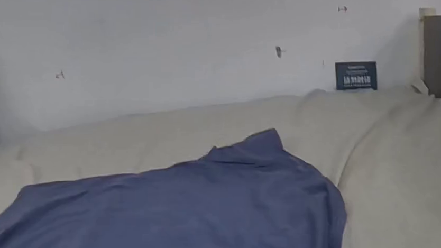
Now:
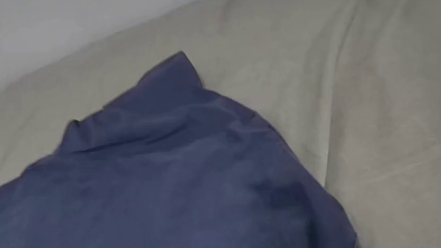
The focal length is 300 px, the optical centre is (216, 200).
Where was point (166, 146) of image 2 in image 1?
[265, 169]
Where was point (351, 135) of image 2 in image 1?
[353, 178]
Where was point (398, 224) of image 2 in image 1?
[365, 207]
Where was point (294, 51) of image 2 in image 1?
[335, 140]
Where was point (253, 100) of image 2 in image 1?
[309, 159]
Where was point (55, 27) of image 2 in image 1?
[167, 85]
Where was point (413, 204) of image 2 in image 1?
[373, 202]
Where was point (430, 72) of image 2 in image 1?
[404, 158]
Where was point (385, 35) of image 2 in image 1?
[388, 138]
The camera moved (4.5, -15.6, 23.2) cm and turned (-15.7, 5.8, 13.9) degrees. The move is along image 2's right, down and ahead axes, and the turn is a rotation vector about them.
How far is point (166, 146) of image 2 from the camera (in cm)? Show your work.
Same point in image 1: (265, 169)
Lens distortion: small
With the camera's turn undone = (265, 169) rotated by (15.7, -5.8, -13.9) degrees = (217, 75)
Parallax in y = 75 - 146 = -71 px
Pixels from centre = 75 - 200 = -125 px
Depth = (focal length * move down - pixels from centre * move ahead) / parallax = (300 * (-15.6) - (-125) * 23.2) / (-71) = (-4680 - (-2900)) / (-71) = -1780 / (-71) = 25.1 cm
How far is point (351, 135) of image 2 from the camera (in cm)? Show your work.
Same point in image 1: (353, 178)
Lens distortion: too large to triangulate
Estimated depth: about 20.7 cm
